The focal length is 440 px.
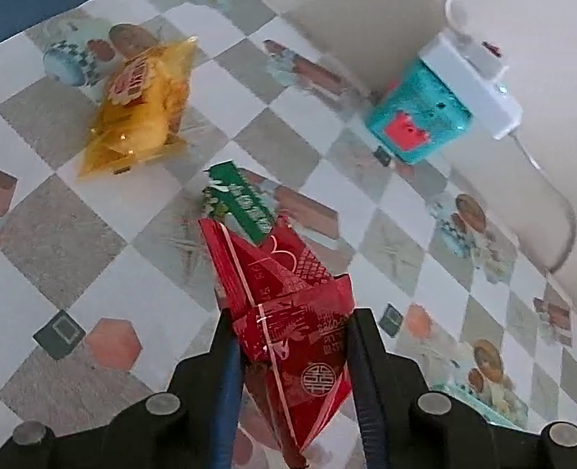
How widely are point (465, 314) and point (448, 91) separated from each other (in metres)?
0.217

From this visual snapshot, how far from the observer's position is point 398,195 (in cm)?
42.0

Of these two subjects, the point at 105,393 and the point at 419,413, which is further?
the point at 105,393

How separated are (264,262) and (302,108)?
0.304m

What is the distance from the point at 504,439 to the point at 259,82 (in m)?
0.369

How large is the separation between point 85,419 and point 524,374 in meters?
0.424

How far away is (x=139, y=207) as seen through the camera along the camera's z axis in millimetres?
272

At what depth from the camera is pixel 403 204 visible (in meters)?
0.419

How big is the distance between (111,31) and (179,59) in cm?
9.3

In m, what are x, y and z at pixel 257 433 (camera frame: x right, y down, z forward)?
(-0.019, 0.121, 0.249)

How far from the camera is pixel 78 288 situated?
23.0 centimetres

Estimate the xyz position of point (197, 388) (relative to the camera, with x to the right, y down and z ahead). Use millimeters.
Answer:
(-18, 31, 84)

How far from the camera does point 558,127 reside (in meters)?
0.409

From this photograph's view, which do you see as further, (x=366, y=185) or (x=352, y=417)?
(x=366, y=185)

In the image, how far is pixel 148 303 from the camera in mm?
249

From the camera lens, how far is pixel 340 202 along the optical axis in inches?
14.67

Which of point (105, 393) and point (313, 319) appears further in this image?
point (105, 393)

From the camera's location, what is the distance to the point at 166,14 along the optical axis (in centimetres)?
35.9

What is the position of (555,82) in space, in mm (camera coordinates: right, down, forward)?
(279, -155, 380)

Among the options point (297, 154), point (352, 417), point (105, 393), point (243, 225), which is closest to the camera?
point (105, 393)

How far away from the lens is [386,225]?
1.288 feet

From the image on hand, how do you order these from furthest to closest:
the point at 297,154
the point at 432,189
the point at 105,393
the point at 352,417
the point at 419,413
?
the point at 432,189, the point at 297,154, the point at 352,417, the point at 105,393, the point at 419,413

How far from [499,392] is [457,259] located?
5.65 inches
